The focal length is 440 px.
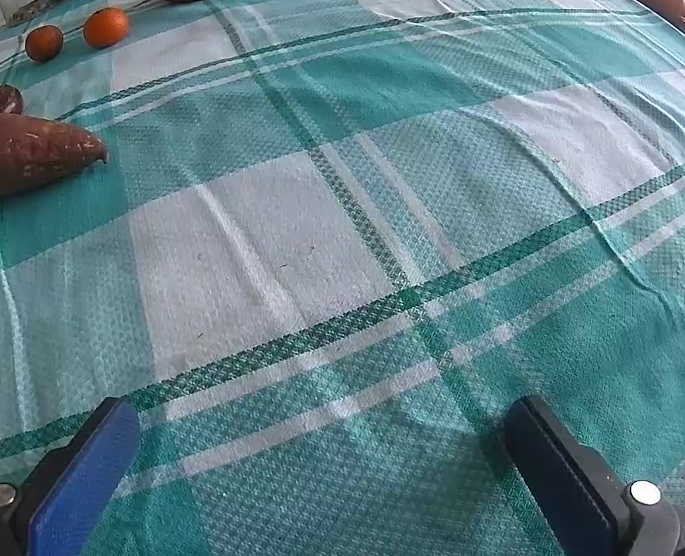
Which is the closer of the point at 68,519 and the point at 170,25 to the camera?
the point at 68,519

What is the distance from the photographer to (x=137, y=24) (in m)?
0.265

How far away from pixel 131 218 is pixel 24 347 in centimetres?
6.5

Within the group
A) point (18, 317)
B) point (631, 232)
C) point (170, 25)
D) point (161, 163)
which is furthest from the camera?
point (170, 25)

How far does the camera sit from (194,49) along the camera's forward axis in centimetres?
22.8

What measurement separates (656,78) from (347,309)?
0.287 meters

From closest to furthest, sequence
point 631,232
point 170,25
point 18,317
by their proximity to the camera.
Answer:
point 18,317, point 631,232, point 170,25

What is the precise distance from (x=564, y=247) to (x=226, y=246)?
0.394 ft

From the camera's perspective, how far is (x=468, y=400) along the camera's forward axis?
11.4 cm

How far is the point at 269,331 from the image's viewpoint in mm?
126

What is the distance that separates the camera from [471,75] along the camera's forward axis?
206mm

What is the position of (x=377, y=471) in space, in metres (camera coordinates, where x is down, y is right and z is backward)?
(0.050, 0.009, -0.104)

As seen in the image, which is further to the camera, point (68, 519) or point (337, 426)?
point (337, 426)

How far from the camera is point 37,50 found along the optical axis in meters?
0.236

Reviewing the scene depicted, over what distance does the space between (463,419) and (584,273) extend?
7.1 cm

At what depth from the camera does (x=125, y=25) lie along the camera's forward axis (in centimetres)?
24.6

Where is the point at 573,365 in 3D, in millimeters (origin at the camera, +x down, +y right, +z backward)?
(27, 71, -118)

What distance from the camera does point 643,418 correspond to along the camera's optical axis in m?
0.107

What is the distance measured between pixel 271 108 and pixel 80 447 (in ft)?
0.534

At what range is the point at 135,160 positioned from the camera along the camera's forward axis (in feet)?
0.568

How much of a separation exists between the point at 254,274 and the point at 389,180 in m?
0.063

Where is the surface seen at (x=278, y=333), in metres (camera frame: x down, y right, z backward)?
(0.016, -0.019, -0.126)

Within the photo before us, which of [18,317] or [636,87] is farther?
[636,87]
